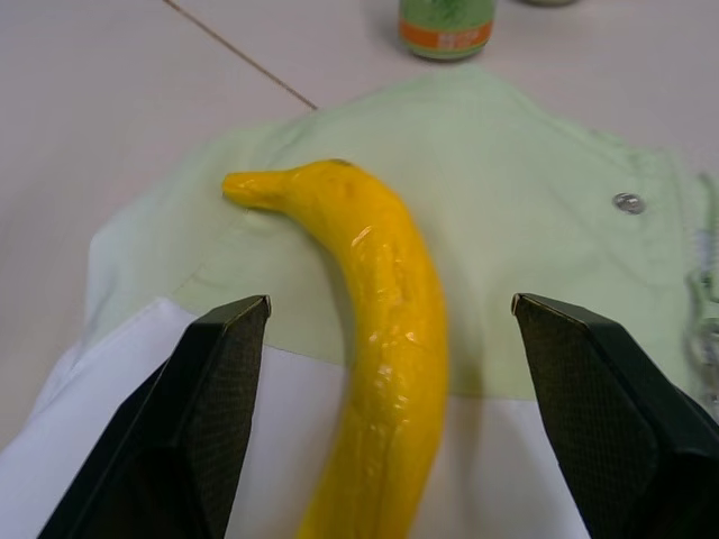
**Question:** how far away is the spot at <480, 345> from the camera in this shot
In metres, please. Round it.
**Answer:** 0.12 m

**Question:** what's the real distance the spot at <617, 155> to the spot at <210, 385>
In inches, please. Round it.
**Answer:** 7 in

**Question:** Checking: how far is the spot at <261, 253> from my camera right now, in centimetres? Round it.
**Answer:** 15 cm

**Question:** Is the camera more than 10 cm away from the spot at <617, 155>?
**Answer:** Yes

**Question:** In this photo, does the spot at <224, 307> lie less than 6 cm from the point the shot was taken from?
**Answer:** No

